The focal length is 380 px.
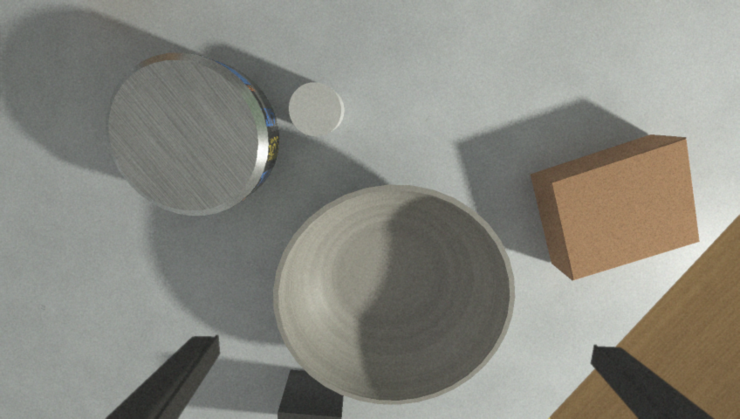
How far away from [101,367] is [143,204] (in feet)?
0.42

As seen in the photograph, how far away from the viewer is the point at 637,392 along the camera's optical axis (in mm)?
90

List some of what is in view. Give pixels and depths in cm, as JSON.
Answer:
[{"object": "cube", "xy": [309, 399], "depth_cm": 24.7}, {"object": "cap", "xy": [316, 109], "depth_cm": 20.1}, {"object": "can", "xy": [191, 133], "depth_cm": 19.6}, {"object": "bowl", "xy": [393, 294], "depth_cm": 25.4}, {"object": "box", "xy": [617, 205], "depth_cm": 21.5}]

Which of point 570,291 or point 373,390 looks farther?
point 570,291

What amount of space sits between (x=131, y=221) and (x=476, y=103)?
22.9 centimetres

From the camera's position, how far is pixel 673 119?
0.23m

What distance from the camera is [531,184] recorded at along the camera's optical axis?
240mm

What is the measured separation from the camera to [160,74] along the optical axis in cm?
18.9

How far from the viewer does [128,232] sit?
24.6cm

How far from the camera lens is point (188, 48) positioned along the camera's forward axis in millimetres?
218

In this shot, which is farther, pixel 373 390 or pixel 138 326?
pixel 138 326

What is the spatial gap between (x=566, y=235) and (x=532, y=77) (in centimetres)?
9.5

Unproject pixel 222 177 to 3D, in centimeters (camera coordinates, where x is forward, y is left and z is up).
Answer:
(20.2, 7.9, 1.7)

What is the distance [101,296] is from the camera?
0.26 metres

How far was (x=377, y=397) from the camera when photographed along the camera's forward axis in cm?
23.3

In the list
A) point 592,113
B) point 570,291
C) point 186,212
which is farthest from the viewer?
point 570,291

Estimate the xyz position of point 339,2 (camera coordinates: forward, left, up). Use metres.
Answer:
(0.213, 0.017, 0.116)

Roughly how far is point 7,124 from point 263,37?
0.17m
